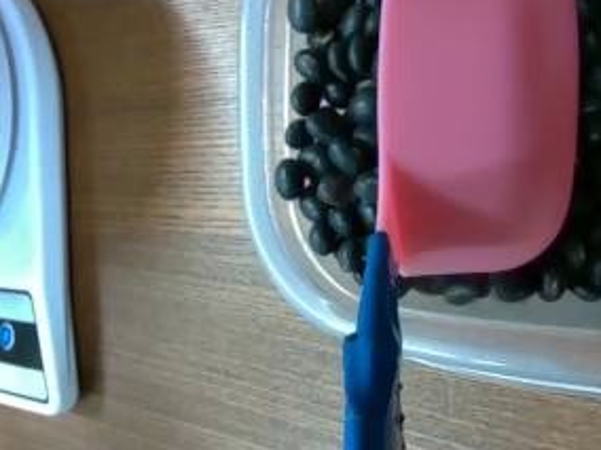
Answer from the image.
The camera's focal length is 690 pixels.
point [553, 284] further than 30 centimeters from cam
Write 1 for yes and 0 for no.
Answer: 0
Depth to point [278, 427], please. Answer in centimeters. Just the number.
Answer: 26.9
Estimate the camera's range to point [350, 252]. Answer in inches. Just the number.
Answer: 6.4
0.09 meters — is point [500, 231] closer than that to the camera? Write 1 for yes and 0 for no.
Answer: 0
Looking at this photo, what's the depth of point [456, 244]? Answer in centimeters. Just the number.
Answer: 12.7
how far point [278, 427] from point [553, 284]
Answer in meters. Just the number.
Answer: 0.150
